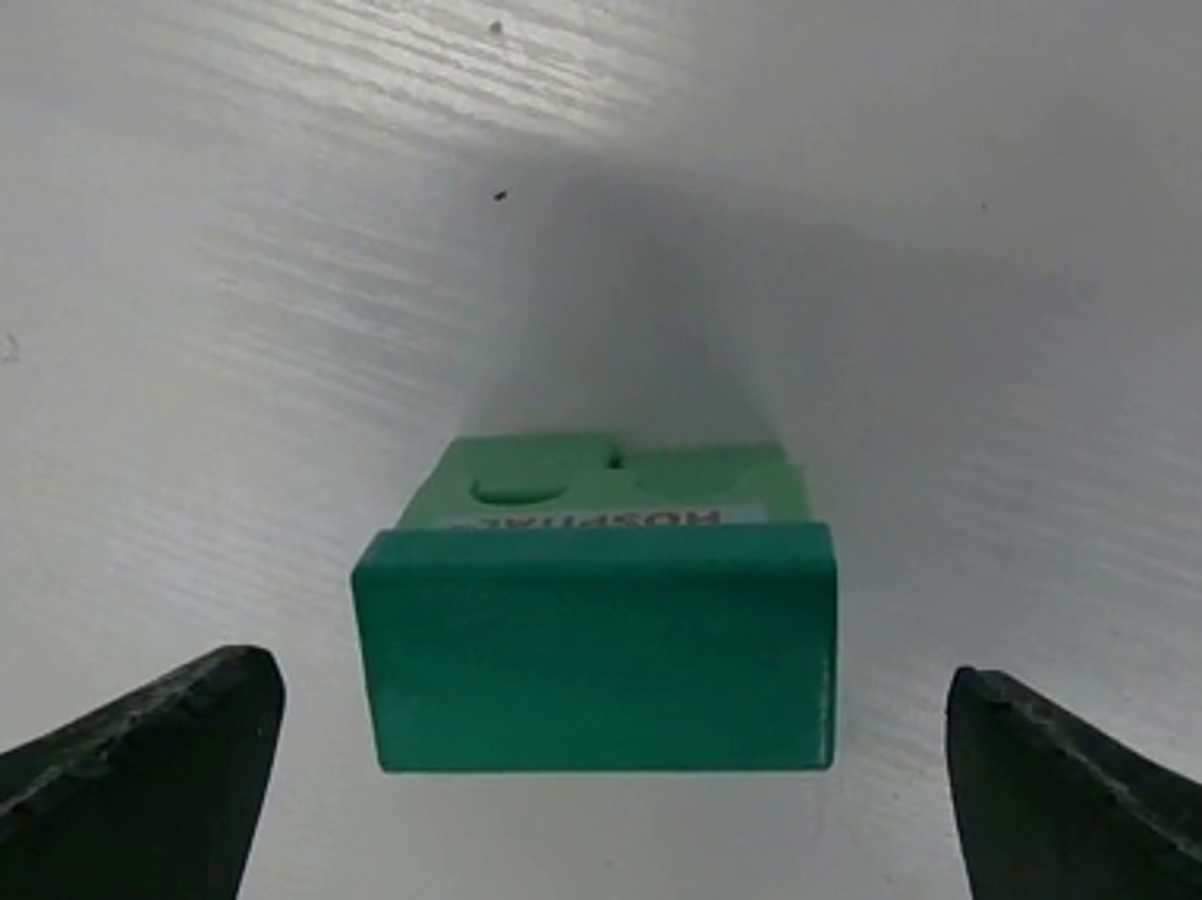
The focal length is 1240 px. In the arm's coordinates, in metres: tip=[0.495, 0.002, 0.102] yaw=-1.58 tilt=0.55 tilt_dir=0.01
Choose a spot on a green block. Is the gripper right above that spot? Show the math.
Green block: at (580, 605)
Spot straight below the gripper: (606, 669)
Error right in the image ~ -0.003 m
Error up in the image ~ 0.009 m
Image right, in the arm's axes = (cos(yaw), sin(yaw)) = (cos(-1.58), sin(-1.58)) = (-0.009, -1.000)
Image up, in the arm's axes = (-sin(yaw), cos(yaw)) = (1.000, -0.009)
Move = error right * image right + error up * image up = -0.003 * (-0.009, -1.000) + 0.009 * (1.000, -0.009) = (0.009, 0.003) m
New position = tip + move = (0.495, 0.002) + (0.009, 0.003) = (0.504, 0.005) m
Distance to move = sqrt(0.009**2 + 0.003**2) = 0.009 m
Lined up (within 0.02 m)? 0.009 < 0.02, so yes
